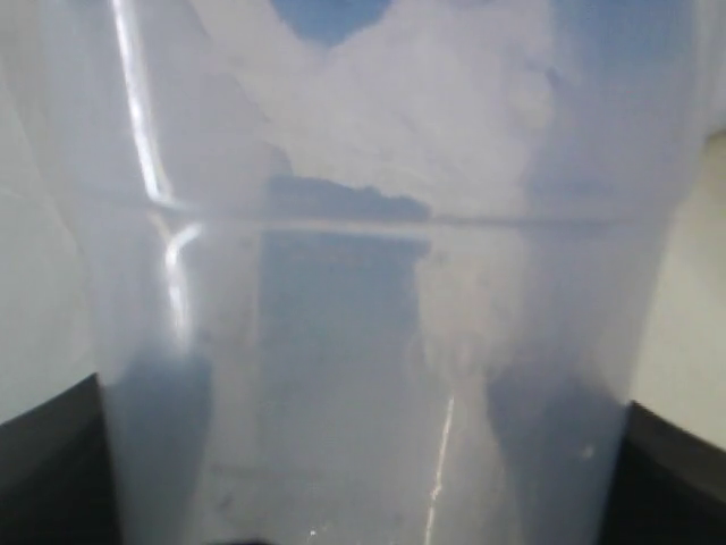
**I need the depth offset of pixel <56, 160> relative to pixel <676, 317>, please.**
194 millimetres behind.

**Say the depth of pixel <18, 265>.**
It's roughly 392 millimetres from the lens.

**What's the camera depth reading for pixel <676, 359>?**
Estimated at 229 millimetres.

